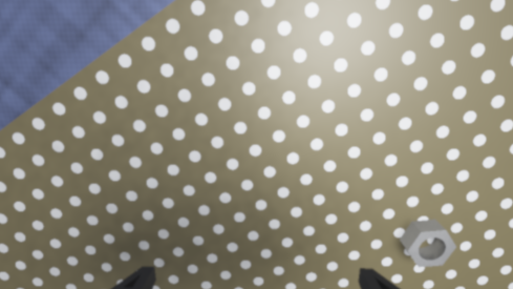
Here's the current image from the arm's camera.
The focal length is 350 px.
Query: Before grasping the nut at [431, 250], does the gripper need to go left?
[A] No
[B] Yes
Result: [A] No
Query: Tell me the sideways distance I'd have to cover to line up with point [304, 3].
Result: Right: 0.7 inches.
Query: Which horizontal and vertical shift centers the end effector on point [66, 97]?
[A] left: 3.2 inches, down: 1.9 inches
[B] right: 3.2 inches, up: 1.9 inches
[C] right: 3.2 inches, down: 1.9 inches
[D] left: 3.2 inches, up: 1.9 inches
Result: [D] left: 3.2 inches, up: 1.9 inches
